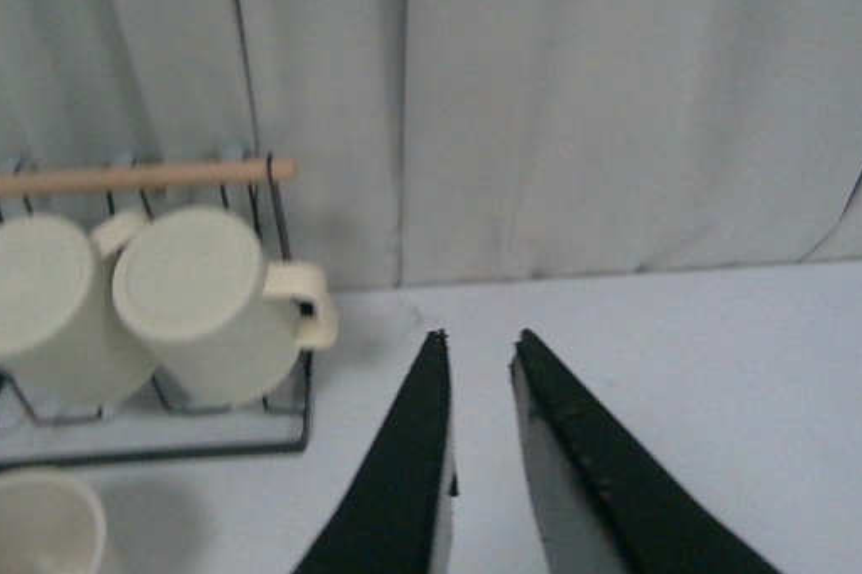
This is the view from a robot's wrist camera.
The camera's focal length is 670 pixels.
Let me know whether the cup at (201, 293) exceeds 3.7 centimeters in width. Yes
